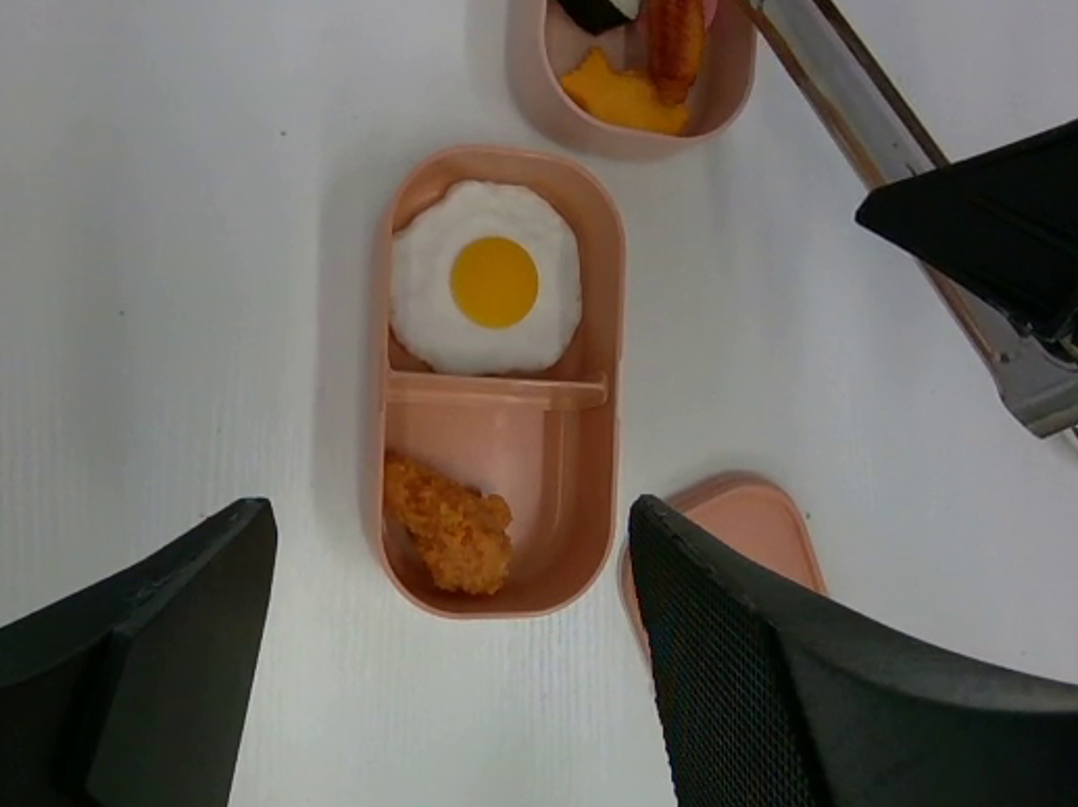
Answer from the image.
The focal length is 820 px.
Could you tell me the width of the egg? [centimeters] No need to be exact. Just the number.
Answer:
8
